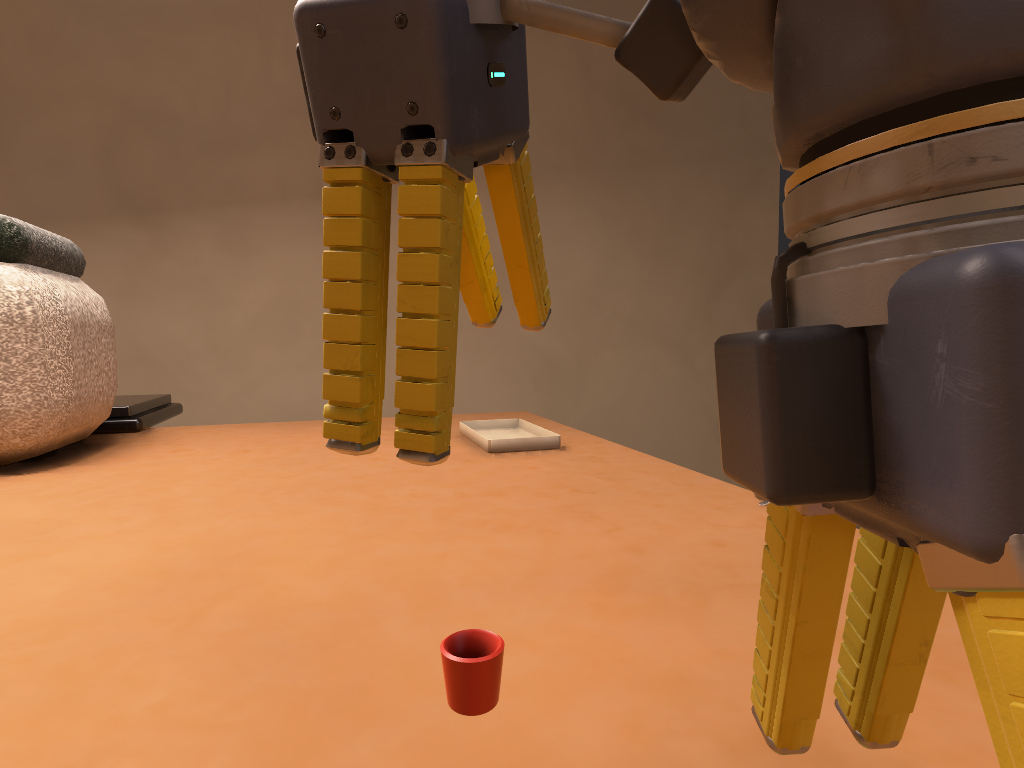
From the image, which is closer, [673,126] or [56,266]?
[56,266]

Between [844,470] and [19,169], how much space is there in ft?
8.966

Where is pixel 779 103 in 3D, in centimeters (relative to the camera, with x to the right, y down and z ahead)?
(5.8, -6.0, 12.6)

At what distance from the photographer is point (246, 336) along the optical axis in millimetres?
2282

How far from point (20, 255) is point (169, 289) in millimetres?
1191

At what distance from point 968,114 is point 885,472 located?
65mm

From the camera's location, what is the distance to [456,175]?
0.201 metres

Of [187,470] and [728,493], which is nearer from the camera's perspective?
[728,493]

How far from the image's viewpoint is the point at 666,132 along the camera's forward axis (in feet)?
8.986

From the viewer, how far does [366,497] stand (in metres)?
0.862

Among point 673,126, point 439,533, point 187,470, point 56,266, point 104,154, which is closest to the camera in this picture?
point 439,533

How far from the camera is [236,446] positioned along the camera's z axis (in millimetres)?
1308

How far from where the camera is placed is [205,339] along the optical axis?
7.355 feet

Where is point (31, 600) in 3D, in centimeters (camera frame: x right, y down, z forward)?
(-42.8, 19.3, 52.2)

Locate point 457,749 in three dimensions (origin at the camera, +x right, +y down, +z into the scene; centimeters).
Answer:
(-3.0, 20.3, 32.5)

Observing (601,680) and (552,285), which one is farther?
(552,285)

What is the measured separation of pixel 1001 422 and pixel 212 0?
2795mm

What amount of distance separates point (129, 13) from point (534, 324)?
2601mm

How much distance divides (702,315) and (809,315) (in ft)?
9.468

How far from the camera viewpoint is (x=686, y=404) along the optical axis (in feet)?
9.395

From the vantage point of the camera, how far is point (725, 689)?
379 millimetres

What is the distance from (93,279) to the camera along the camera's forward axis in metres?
2.125

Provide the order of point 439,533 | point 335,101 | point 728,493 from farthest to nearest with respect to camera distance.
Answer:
point 728,493
point 439,533
point 335,101
